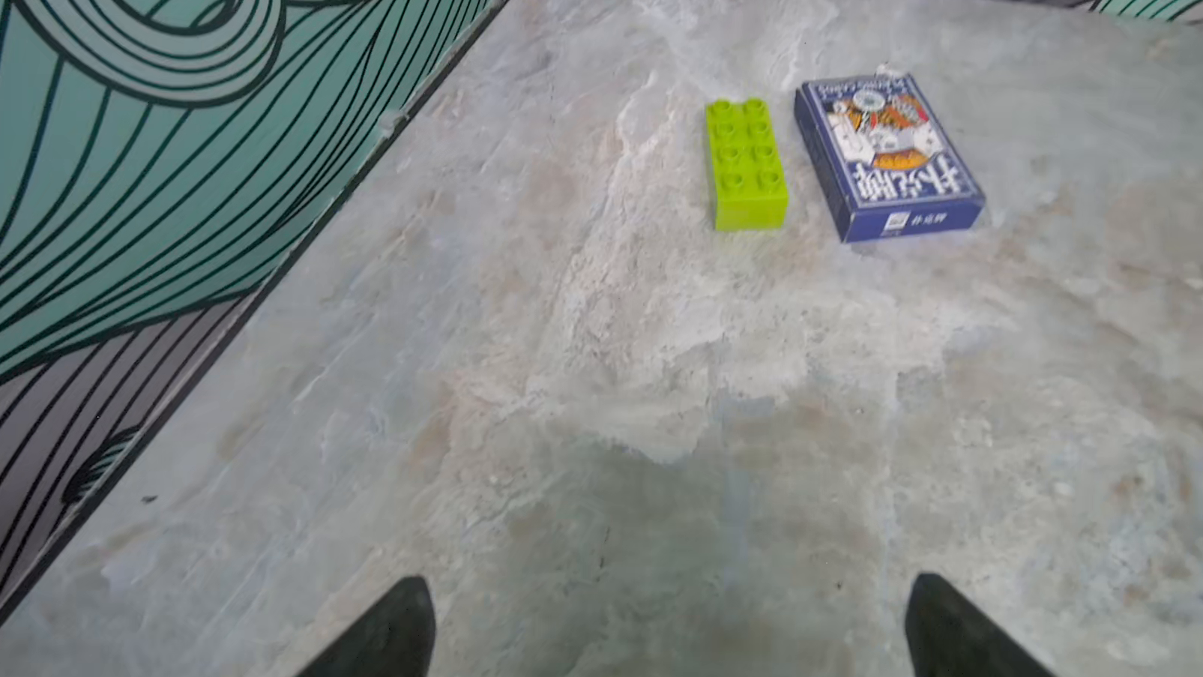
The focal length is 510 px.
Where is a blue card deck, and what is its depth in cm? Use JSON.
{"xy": [887, 155], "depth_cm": 23.9}
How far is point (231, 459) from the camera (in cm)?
19.3
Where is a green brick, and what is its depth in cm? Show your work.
Position in the image: (746, 163)
Opposite edges: (712, 167), (780, 161)
Span in pixels = √((780 − 712)² + (167 − 161)²) = 68 px
Physical span ≈ 3.3 cm
Distance = focal length × physical span ÷ span in pixels = 510 × 3.3 ÷ 68 = 24.8 cm
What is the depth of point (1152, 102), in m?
0.28
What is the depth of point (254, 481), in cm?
18.7
